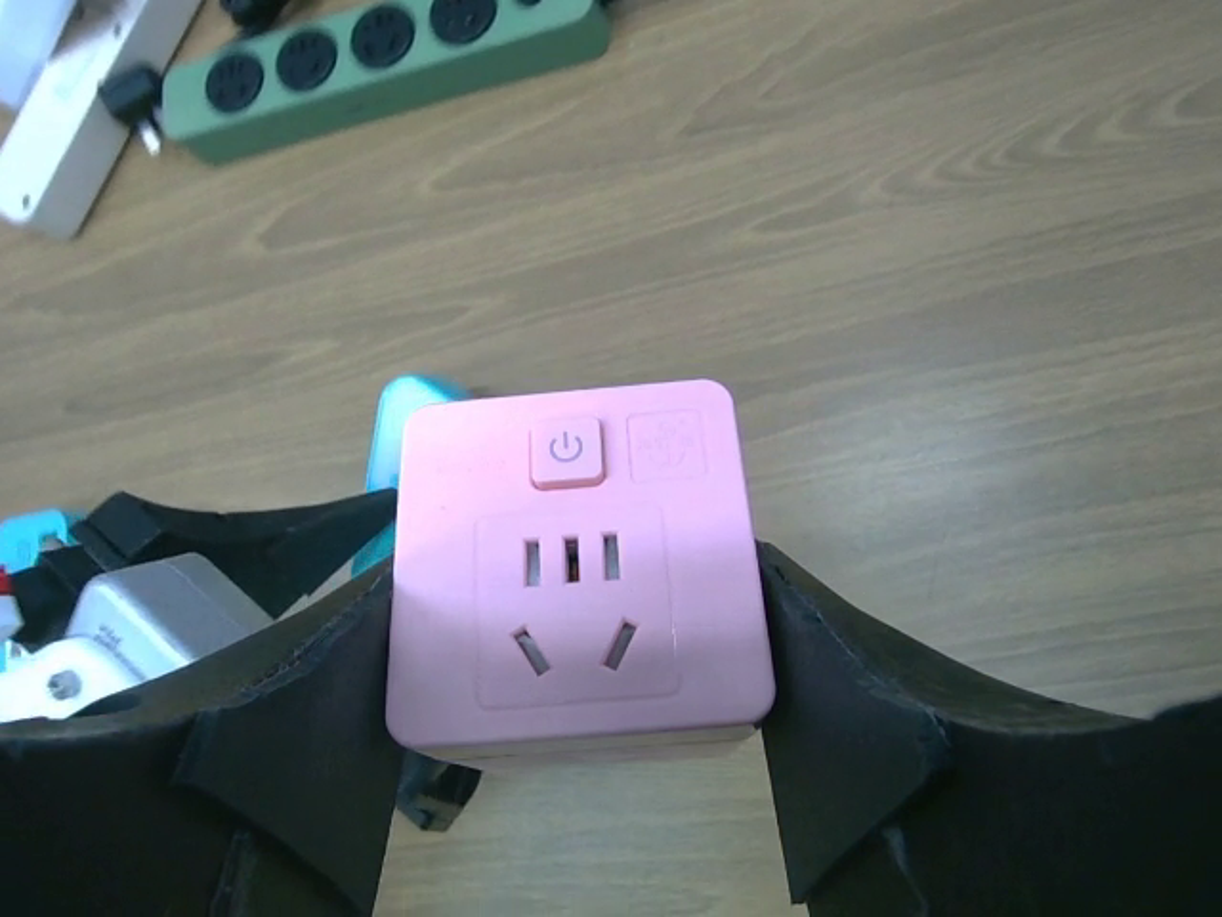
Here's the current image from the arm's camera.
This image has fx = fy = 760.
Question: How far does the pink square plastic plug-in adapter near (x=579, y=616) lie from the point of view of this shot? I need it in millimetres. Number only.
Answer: 117

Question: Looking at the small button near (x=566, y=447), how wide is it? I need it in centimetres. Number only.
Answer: 1.2

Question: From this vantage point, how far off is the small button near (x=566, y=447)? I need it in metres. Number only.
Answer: 0.125

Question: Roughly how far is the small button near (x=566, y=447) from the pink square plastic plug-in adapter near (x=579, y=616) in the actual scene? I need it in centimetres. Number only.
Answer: 2.8

